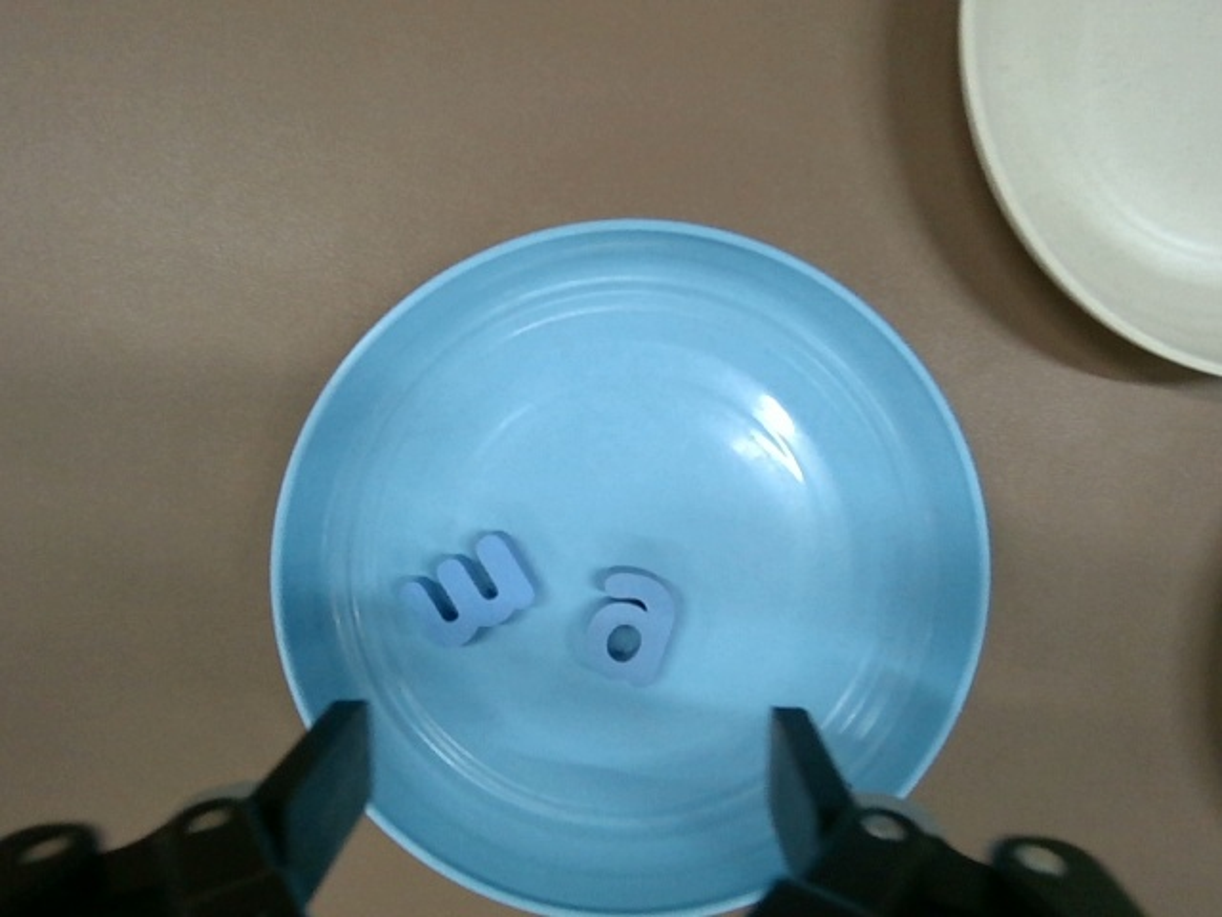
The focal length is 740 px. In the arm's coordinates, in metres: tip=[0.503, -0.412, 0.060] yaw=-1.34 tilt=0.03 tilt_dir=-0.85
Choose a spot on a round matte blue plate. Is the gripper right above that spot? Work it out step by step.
Round matte blue plate: at (860, 383)
Spot straight below the gripper: (577, 661)
Offset right in the picture ≈ 0.081 m
Offset up in the picture ≈ 0.081 m
Picture right, in the arm's axes = (cos(yaw), sin(yaw)) = (cos(-1.34), sin(-1.34)) = (0.229, -0.973)
Picture up, in the arm's axes = (-sin(yaw), cos(yaw)) = (0.973, 0.229)
Move = offset right × picture right + offset up × picture up = 0.081 × (0.229, -0.973) + 0.081 × (0.973, 0.229) = (0.097, -0.060) m
New position = tip + move = (0.503, -0.412) + (0.097, -0.060) = (0.600, -0.472) m
Distance to move = √(0.097² + (-0.060)²) = 0.114 m
Lined up (within 0.02 m)? 0.114 ≥ 0.02, so no
